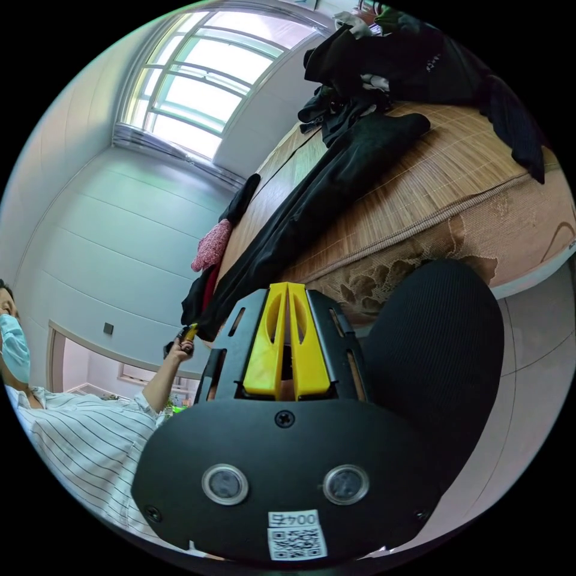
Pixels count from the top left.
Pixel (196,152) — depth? around 2.23 m
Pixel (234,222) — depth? around 1.39 m
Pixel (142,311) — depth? around 1.66 m
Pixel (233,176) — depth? around 2.59 m
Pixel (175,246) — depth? around 2.09 m
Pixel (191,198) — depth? around 2.36 m
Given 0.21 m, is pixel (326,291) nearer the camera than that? no
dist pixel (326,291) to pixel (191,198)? around 3.10 m
